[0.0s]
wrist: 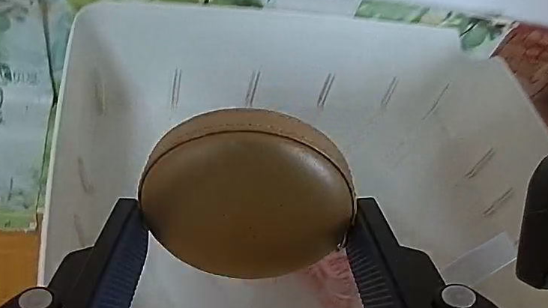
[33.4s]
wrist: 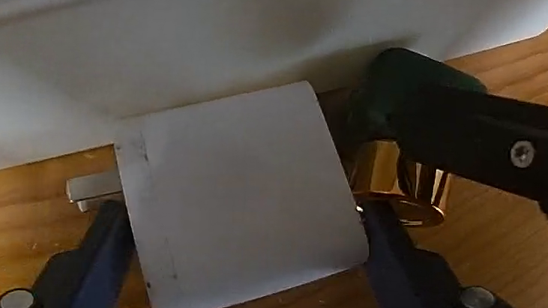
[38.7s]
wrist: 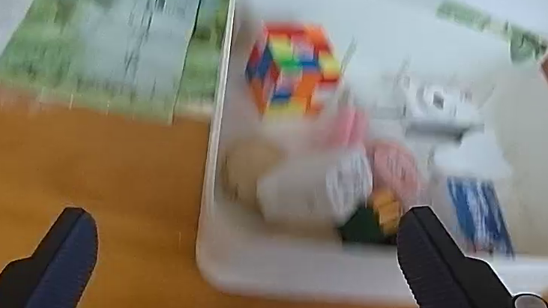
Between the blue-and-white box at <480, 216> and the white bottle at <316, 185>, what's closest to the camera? That would be the white bottle.
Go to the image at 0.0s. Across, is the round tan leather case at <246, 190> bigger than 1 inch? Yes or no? yes
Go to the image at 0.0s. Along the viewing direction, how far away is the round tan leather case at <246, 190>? Its depth is about 4 inches.
